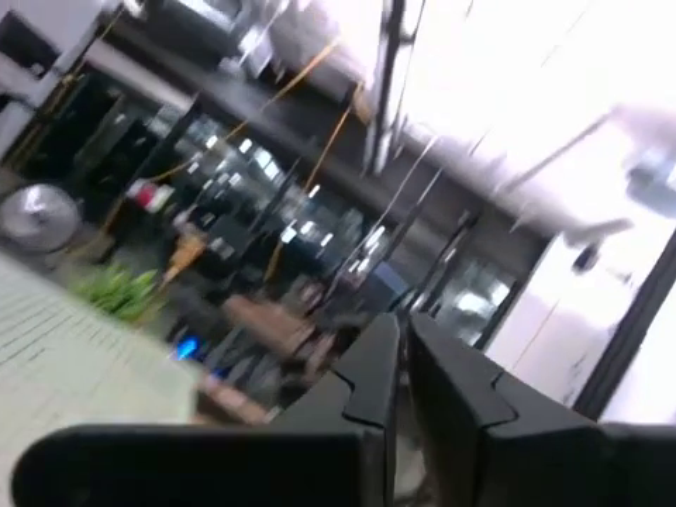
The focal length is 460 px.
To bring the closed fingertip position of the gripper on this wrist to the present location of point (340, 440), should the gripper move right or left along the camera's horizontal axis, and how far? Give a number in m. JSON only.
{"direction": "left", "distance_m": 0.016}

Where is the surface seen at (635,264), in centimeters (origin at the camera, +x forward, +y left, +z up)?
(389.0, -265.4, -9.4)

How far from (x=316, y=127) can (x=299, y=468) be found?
5.050m

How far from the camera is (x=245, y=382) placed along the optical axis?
9.662ft

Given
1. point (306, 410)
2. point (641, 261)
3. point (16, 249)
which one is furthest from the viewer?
point (641, 261)

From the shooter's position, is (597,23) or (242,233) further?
(242,233)

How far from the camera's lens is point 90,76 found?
469.9 cm

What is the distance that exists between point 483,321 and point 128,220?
363.7 centimetres

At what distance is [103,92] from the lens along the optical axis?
4.697 m

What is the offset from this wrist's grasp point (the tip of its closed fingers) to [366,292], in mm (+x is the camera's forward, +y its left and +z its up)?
(3619, -224, -297)

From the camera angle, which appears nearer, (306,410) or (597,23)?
(306,410)

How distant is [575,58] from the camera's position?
2579mm

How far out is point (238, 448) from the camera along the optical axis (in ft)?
0.115

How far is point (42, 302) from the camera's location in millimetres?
373

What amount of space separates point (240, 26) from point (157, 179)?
1748mm

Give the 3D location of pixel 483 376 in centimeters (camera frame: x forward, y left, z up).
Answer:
(7.0, -2.3, -1.9)

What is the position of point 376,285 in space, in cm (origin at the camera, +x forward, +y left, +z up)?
(372.6, -32.1, -26.0)

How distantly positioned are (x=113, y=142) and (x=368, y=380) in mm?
5283

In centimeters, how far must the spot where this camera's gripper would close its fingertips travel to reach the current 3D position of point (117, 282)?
58.0

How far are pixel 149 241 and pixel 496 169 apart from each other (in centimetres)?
344.8

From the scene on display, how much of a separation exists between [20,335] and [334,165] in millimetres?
4585

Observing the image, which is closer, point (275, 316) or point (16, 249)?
point (275, 316)

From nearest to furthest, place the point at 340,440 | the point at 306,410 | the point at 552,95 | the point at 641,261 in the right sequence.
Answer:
the point at 340,440 < the point at 306,410 < the point at 552,95 < the point at 641,261

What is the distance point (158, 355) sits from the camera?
434 mm

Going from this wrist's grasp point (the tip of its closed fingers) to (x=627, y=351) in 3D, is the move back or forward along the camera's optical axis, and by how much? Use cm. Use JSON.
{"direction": "forward", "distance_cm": 58.9}

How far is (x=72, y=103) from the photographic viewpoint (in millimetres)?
4648

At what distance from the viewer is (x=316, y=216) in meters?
4.700
